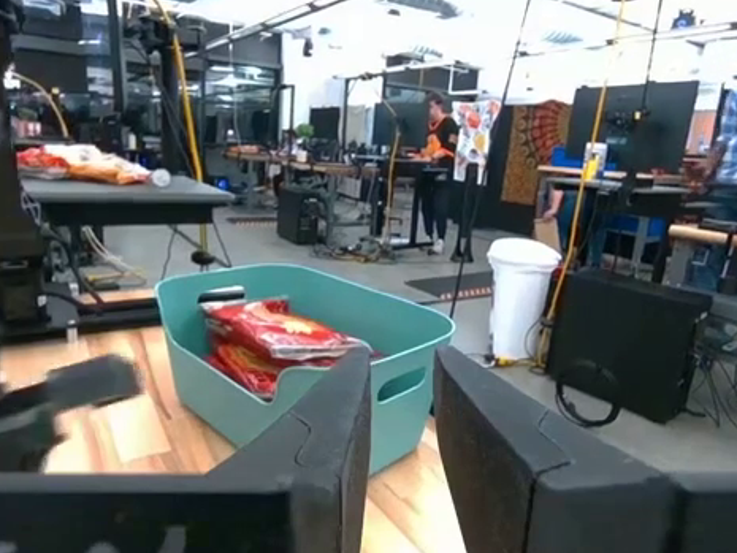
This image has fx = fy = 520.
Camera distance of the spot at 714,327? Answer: Approx. 243.3 centimeters
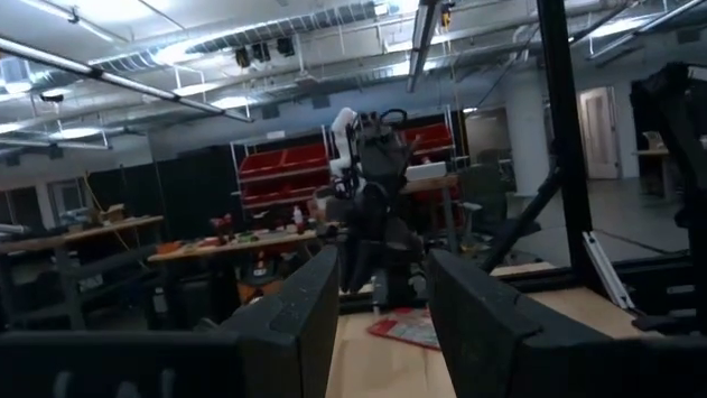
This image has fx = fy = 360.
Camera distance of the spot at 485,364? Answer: Approx. 7.0 centimeters
